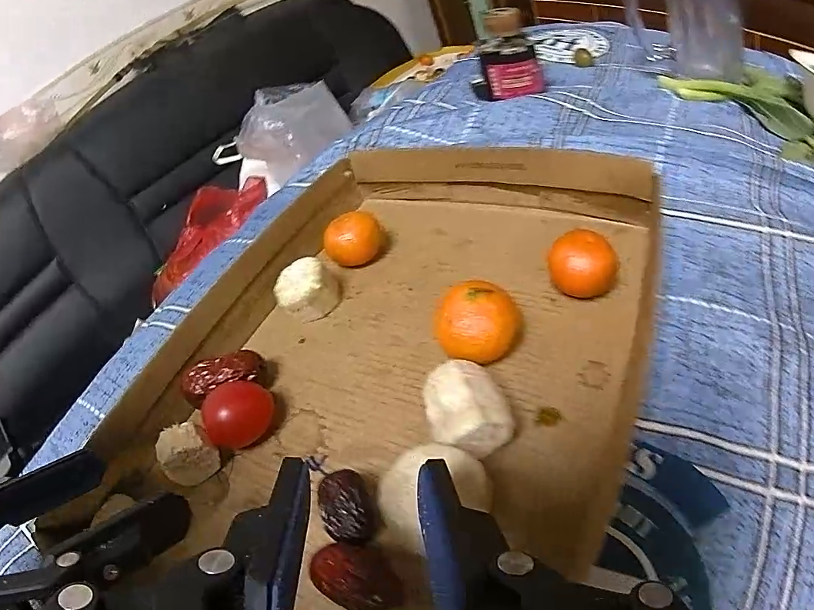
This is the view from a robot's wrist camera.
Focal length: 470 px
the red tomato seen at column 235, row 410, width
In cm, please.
About 3 cm.
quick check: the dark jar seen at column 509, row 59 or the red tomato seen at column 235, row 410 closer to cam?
The red tomato.
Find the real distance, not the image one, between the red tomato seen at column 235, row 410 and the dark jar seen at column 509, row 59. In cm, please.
About 37 cm.
